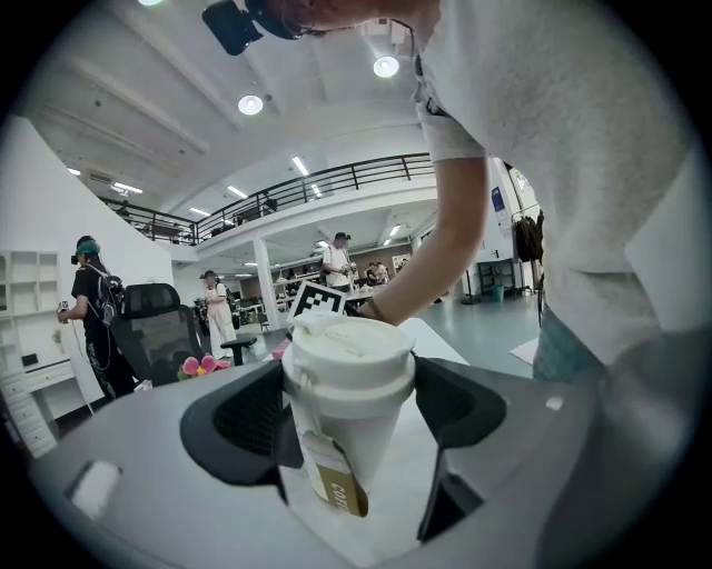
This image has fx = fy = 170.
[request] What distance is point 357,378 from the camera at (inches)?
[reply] The distance between the lens and point 357,378 is 3.5 inches.
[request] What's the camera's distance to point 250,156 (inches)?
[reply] Point 250,156 is at a depth of 164.0 inches.
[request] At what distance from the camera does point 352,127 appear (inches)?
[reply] The z-distance from the camera to point 352,127 is 149.0 inches.
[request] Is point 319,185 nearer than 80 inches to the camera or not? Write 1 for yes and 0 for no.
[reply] 0
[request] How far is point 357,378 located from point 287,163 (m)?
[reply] As the crow flies, point 357,378 to point 287,163 is 7.175 meters.
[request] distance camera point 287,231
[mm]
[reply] The estimated depth of point 287,231 from the camera is 4077 millimeters.
